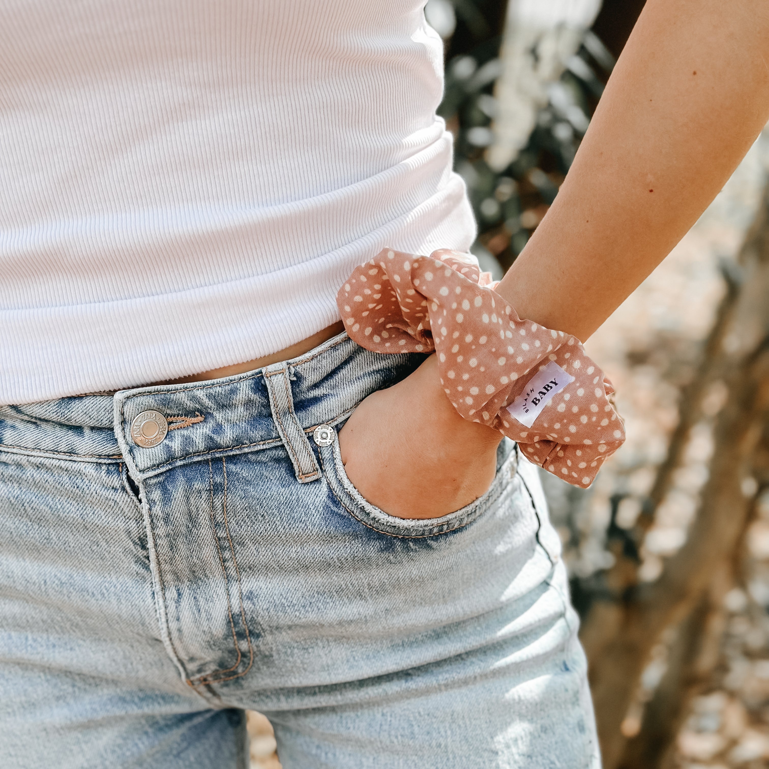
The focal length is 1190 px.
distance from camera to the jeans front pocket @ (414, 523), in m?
0.541 metres
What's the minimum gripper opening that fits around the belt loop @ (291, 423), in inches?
0.4 inches
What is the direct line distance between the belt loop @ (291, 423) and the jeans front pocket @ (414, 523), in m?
0.073 metres
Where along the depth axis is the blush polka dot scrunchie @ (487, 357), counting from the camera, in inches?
20.2 inches
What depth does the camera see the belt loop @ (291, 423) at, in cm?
53.1 centimetres
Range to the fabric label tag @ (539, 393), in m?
0.530 metres
